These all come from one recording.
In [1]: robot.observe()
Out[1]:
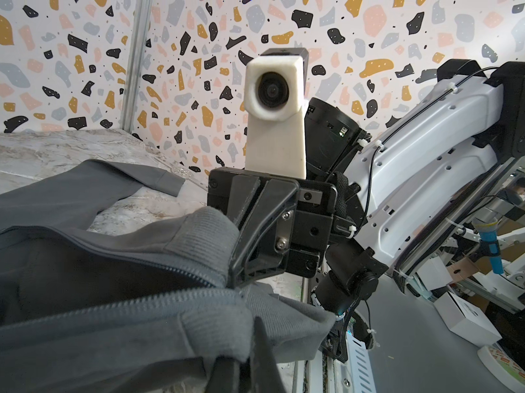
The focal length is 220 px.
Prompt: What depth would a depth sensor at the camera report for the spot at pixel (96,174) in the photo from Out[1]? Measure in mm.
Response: Depth: 447 millimetres.

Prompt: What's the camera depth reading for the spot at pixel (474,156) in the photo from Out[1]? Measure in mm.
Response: Approximately 311 millimetres.

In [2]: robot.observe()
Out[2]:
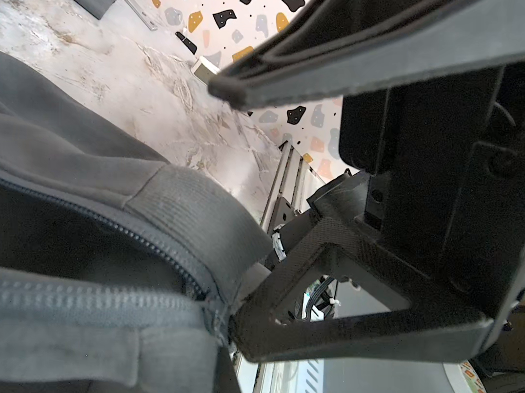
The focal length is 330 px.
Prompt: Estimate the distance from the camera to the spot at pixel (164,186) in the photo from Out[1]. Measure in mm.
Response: That's 526 millimetres.

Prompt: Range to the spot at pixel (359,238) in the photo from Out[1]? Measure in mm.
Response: About 365 millimetres.

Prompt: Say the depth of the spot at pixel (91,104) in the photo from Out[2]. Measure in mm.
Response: The spot at pixel (91,104) in the photo from Out[2] sits about 323 millimetres away.

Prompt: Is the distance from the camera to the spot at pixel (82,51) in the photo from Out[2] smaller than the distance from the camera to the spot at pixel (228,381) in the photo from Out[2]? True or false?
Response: false

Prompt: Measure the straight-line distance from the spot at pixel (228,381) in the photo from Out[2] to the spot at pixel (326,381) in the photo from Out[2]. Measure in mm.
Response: I get 352 millimetres.

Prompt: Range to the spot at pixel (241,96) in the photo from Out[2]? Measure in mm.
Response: It's about 63 millimetres away.

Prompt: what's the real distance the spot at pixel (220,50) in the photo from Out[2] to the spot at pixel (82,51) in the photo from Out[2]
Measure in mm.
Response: Close to 355 millimetres.

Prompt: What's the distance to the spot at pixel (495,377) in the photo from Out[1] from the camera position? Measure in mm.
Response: 515 millimetres from the camera.

